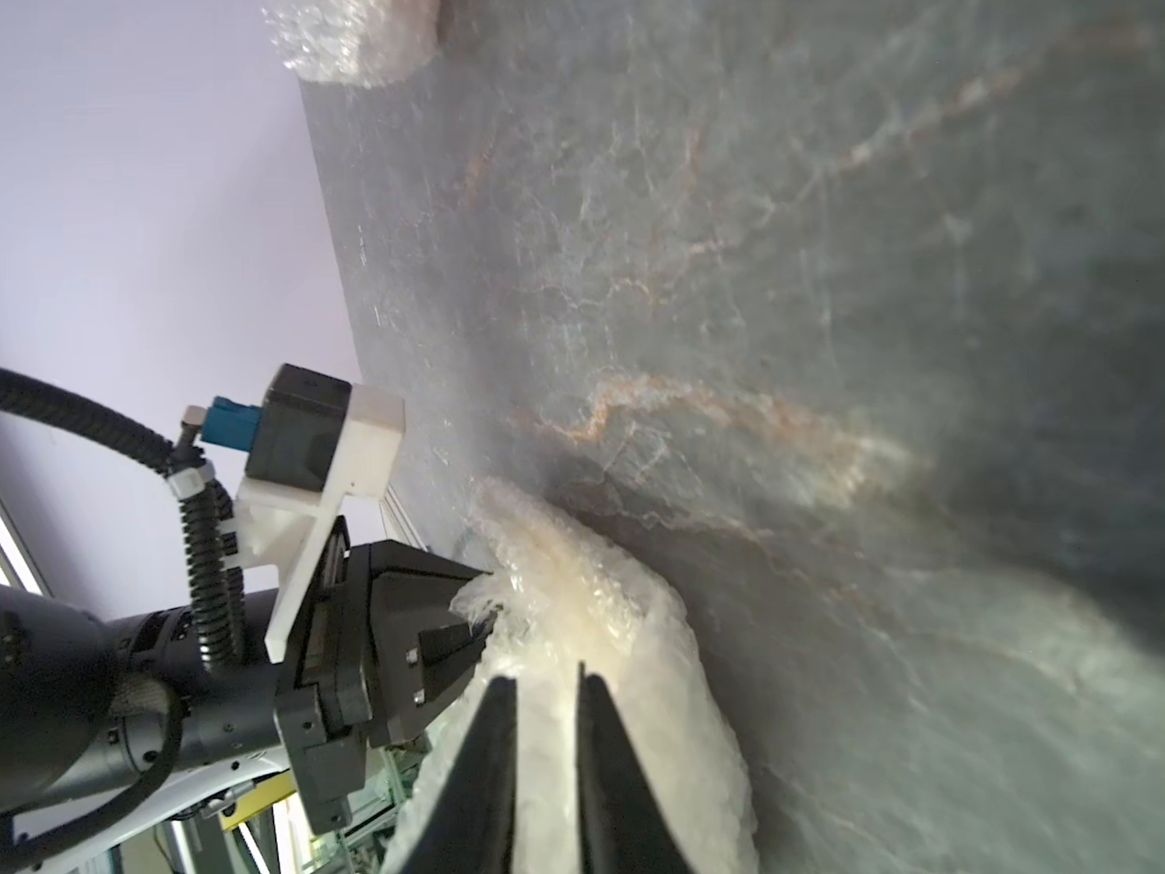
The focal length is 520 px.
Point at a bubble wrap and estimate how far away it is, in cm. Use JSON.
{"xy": [352, 8], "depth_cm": 18.4}
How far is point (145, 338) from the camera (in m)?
0.537
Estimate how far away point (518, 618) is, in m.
0.208
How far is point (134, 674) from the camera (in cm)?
18.0
